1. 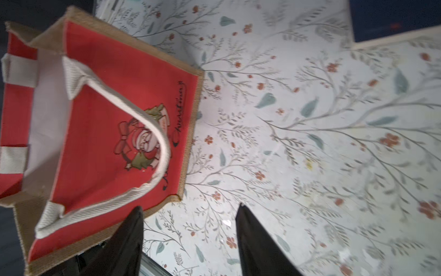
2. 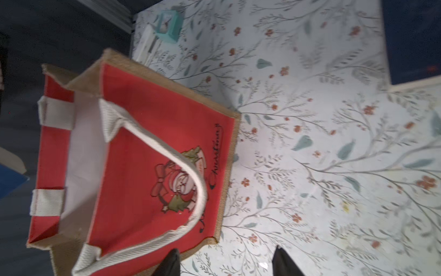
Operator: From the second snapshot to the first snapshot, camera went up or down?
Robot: Down
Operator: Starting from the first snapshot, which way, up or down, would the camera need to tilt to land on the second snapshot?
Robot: Up
